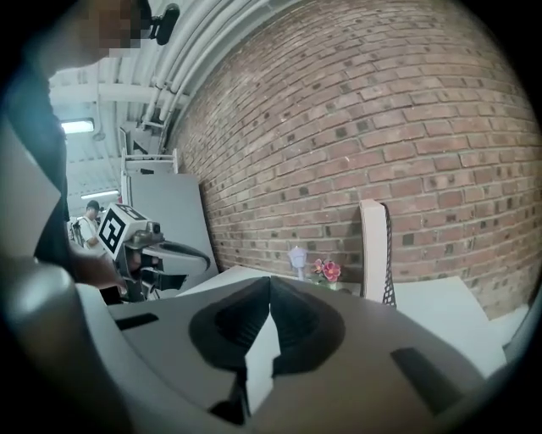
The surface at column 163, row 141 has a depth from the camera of 1.429 m.
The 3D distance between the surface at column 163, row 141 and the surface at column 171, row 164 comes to 0.728 m.
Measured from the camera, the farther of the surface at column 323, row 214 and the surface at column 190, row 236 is the surface at column 190, row 236.
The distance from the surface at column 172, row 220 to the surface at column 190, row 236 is 0.174 m.
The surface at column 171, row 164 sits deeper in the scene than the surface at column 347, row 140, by 0.836 m.
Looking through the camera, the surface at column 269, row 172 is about 0.590 m away.
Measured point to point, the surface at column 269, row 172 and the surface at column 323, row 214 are 0.313 m apart.
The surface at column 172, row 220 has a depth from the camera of 0.751 m.
